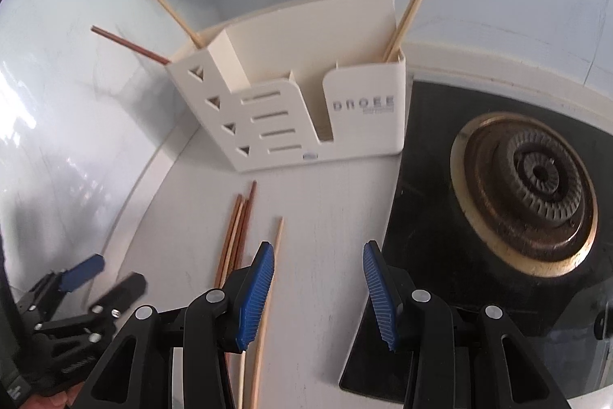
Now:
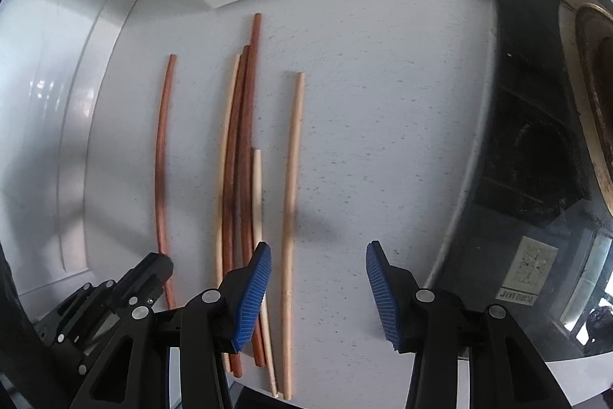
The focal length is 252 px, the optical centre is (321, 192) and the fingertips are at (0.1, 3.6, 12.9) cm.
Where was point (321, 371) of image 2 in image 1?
out of view
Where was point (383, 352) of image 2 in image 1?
[330, 397]
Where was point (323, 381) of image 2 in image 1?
out of view
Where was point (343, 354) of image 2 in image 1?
[297, 397]
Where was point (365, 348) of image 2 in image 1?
[315, 392]
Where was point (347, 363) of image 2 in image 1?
[300, 405]
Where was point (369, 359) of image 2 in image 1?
[318, 403]
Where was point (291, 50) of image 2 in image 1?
[275, 204]
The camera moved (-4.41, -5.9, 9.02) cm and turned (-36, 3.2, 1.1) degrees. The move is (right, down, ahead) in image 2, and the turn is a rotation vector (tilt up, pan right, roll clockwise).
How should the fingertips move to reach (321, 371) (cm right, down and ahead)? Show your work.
In image 1: out of view, so can't triangulate
Estimated depth ≈ 14.4 cm
Right of the camera ≈ 0.0 cm
Down from the camera ≈ 12.6 cm
From the fingertips = (right, down, depth) − fingertips = (0.0, 12.6, 14.4) − (0.1, 3.6, 12.9) = (-0.1, 9.0, 1.5) cm
Between the fingers? no
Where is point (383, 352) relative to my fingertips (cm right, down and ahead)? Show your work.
In image 1: (330, 397)
Lens distortion: too large to triangulate
Estimated depth ≈ 13.6 cm
Right of the camera ≈ 4.0 cm
Down from the camera ≈ 10.4 cm
From the fingertips = (right, down, depth) − fingertips = (4.0, 10.4, 13.6) − (0.1, 3.6, 12.9) = (3.9, 6.8, 0.7) cm
Between the fingers? no
